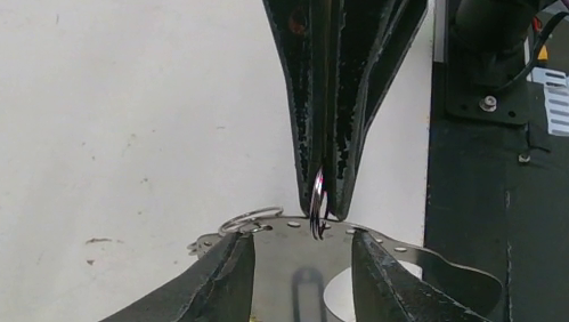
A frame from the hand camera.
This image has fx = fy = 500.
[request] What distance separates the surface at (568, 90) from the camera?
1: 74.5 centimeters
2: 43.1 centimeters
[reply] 2
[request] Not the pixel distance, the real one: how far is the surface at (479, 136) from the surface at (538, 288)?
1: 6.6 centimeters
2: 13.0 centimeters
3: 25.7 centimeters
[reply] 2
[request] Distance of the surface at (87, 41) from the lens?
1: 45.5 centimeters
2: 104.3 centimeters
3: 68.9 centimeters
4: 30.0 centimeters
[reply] 1
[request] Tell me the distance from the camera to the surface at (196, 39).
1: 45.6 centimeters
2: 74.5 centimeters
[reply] 1
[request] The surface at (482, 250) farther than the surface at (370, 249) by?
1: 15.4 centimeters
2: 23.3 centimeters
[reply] 2
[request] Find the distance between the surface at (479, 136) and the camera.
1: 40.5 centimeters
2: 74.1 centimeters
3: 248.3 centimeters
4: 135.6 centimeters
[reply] 1
